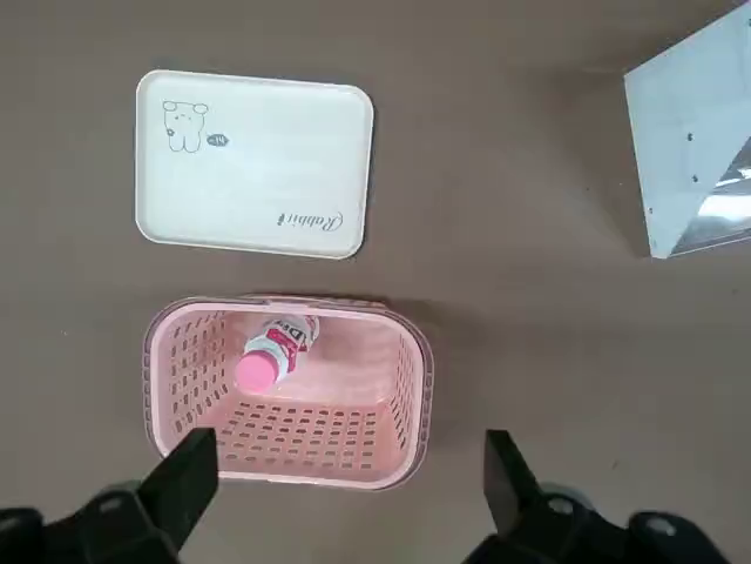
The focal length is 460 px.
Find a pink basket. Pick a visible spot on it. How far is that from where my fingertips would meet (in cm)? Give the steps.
Where the fingertips would meet: at (353, 436), depth ~ 15.6 cm
Pink basket: at (345, 423), depth ~ 61.3 cm
Forward = object depth - fingertip depth = 61.3 - 15.6 = 45.7 cm
Right of the fingertips ~ -3.5 cm
Down from the fingertips ~ 13.1 cm
Total distance = sqrt(forward**2 + right**2 + down**2) = sqrt(45.7**2 + (-3.5)**2 + 13.1**2) = 47.7 cm
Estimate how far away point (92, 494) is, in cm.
68.6
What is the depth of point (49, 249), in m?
0.627
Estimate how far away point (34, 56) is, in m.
0.587
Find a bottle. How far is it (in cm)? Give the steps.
Pixel: (272, 353)
Opposite edges: (259, 336), (294, 369)
Size in pixels = sqrt((294 - 259)**2 + (369 - 336)**2) = 48 px
Actual size ~ 5.1 cm
Distance from the camera = focal length * actual size / size in pixels = 460 * 5.1 / 48 = 48.9 cm
